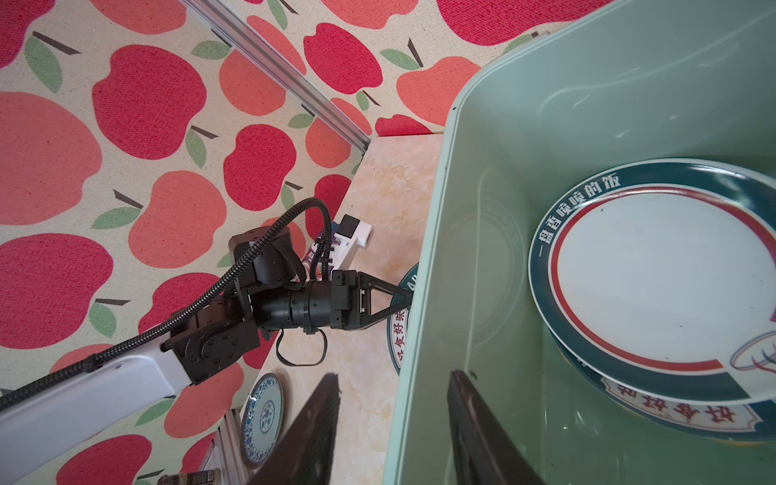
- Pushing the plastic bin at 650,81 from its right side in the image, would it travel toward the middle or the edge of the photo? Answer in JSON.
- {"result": "the middle"}
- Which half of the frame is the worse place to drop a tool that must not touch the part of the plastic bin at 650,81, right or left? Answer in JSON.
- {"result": "right"}
